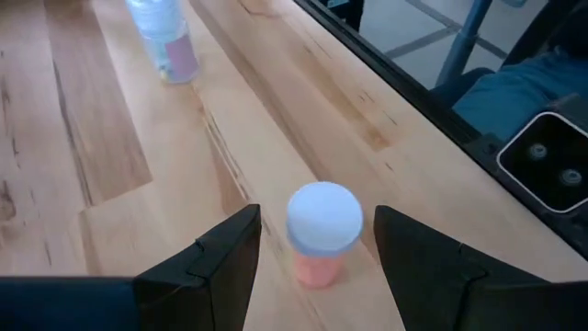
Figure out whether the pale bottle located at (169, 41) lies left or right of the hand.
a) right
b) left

b

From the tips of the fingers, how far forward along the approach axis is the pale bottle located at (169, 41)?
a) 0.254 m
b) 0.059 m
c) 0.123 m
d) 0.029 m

c

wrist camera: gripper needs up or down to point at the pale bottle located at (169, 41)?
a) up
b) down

a

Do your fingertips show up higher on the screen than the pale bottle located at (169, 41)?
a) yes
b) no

b

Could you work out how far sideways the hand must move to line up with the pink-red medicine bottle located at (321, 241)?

left by 0.002 m

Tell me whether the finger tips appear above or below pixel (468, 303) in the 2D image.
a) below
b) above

b

